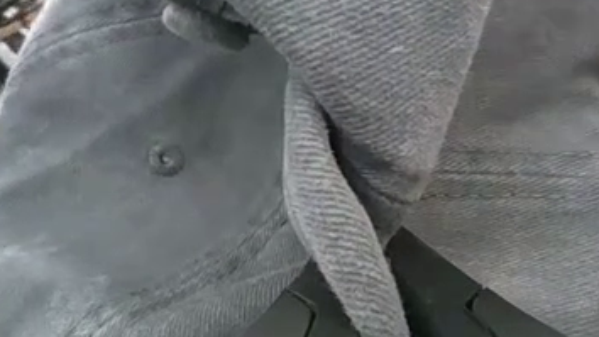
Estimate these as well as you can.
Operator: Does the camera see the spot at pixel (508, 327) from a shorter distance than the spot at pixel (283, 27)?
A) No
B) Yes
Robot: B
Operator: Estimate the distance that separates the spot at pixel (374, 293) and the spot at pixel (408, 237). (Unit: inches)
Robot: 0.9 inches
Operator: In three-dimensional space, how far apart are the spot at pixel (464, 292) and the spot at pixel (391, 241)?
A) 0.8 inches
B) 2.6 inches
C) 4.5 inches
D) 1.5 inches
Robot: A
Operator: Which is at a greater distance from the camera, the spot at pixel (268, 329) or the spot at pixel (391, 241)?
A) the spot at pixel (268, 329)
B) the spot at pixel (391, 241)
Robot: B
